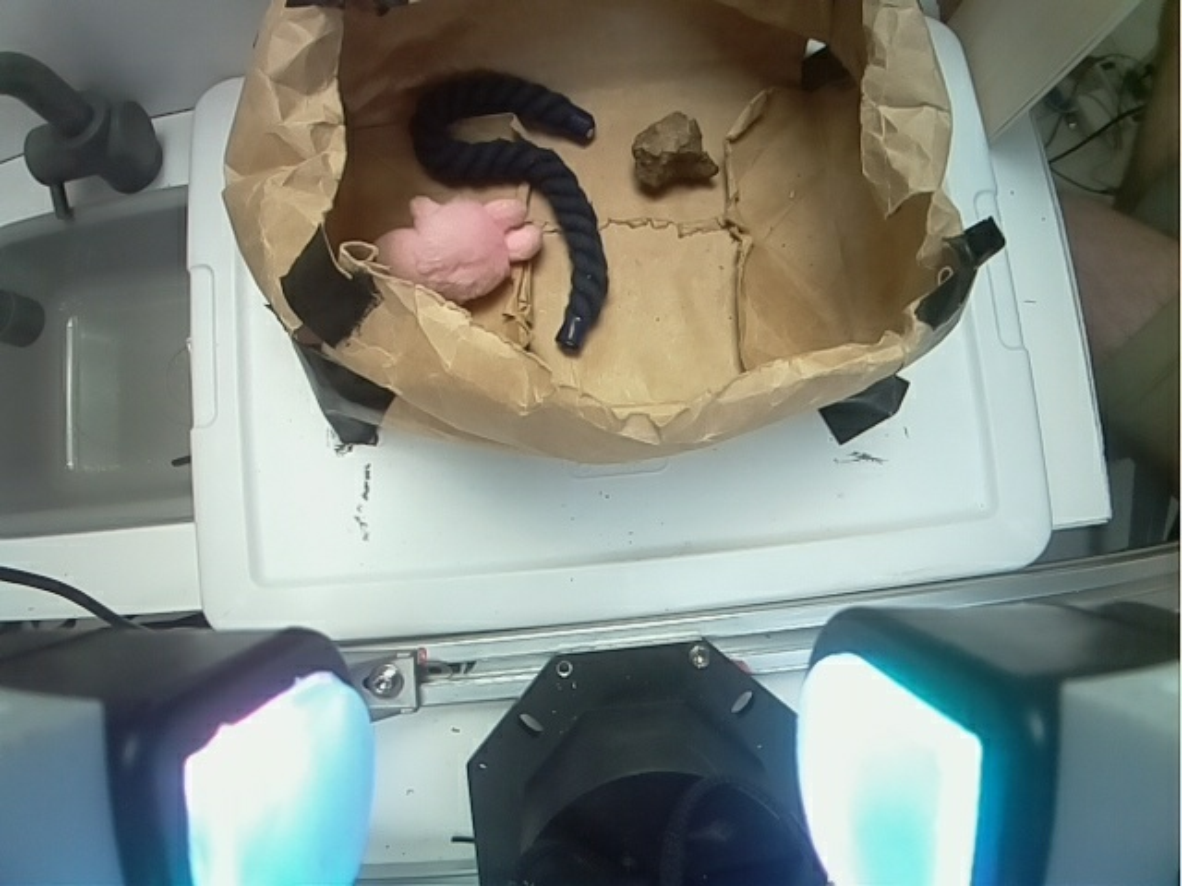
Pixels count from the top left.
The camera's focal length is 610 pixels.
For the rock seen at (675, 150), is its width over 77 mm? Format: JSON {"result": false}
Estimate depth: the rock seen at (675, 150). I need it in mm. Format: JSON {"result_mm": 271}
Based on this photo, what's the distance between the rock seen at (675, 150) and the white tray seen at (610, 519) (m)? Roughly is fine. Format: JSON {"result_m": 0.17}
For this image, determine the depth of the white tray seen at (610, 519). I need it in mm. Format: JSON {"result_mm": 287}
